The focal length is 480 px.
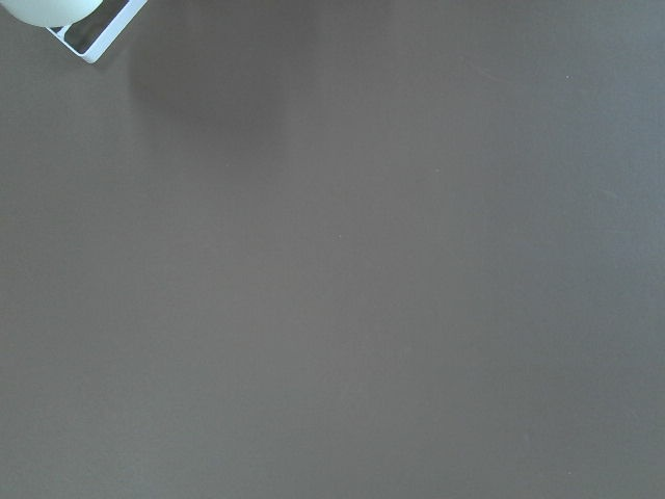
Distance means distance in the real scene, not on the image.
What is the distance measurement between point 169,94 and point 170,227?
10.0 cm

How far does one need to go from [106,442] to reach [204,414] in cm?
7.9

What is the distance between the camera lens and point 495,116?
35.8 cm

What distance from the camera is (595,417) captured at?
0.358 meters

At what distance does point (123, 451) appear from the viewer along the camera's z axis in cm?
36.7

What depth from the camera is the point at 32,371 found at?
1.210ft

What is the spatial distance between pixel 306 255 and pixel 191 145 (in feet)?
0.392

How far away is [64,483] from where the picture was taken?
1.210 ft

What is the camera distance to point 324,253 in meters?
0.362

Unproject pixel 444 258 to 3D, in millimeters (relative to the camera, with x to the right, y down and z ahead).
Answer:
(83, 5, 360)

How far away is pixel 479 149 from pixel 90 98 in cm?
29.5

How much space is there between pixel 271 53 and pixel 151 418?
0.290 metres

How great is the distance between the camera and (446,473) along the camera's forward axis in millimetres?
361

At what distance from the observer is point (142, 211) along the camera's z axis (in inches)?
14.39

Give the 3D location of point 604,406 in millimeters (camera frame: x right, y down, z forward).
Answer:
(201, 115, 358)

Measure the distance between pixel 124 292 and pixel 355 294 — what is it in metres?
0.175

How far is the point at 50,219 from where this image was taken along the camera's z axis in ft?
1.205

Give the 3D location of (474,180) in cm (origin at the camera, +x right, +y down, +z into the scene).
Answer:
(10.5, -5.3, 35.9)
